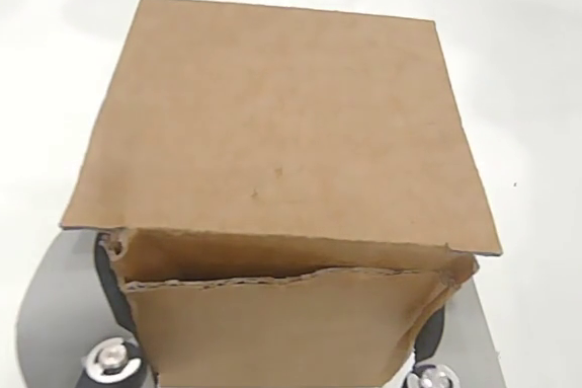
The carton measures 8.1 centimetres across.
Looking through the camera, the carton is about 10.0 centimetres away.
